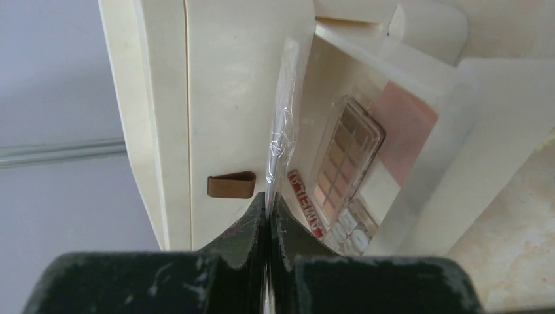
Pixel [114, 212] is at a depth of 23in.
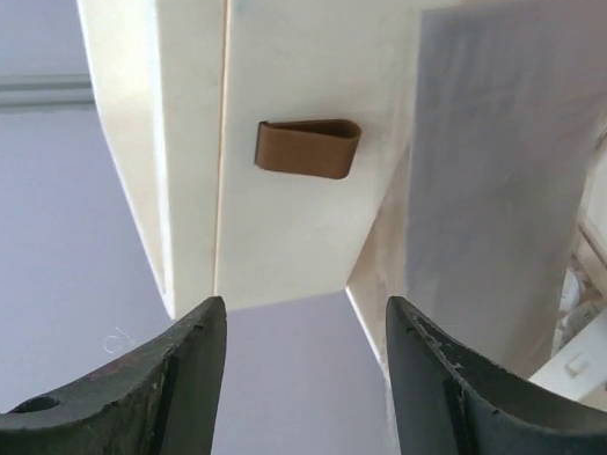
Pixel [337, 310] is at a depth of 24in.
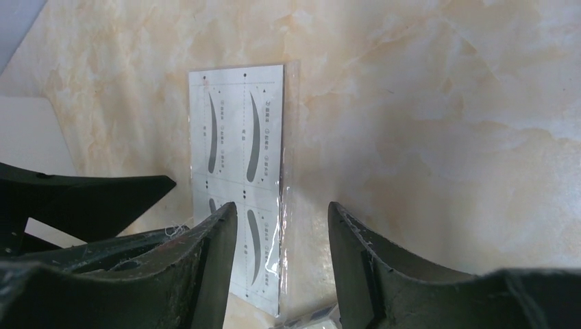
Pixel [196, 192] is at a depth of 9in.
